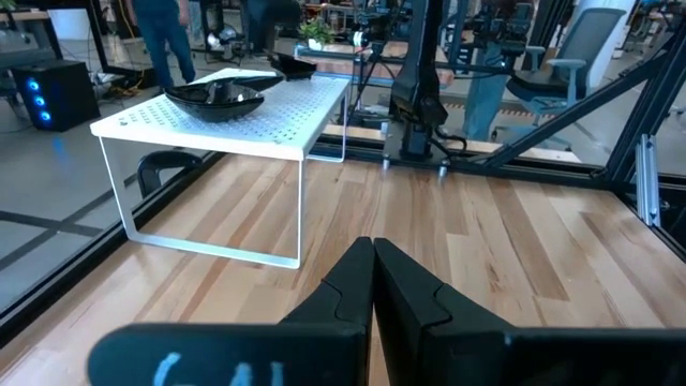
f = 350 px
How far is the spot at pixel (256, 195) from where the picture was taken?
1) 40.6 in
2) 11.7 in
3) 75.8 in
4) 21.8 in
4
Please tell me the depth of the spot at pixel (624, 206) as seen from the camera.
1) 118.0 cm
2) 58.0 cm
2
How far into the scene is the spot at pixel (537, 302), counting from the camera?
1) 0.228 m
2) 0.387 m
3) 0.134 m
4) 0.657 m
2
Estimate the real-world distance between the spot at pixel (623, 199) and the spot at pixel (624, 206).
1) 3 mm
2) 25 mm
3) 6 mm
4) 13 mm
2
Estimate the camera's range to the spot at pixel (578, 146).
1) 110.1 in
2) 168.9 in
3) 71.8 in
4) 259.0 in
1
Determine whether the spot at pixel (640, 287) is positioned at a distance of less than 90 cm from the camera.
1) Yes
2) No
1
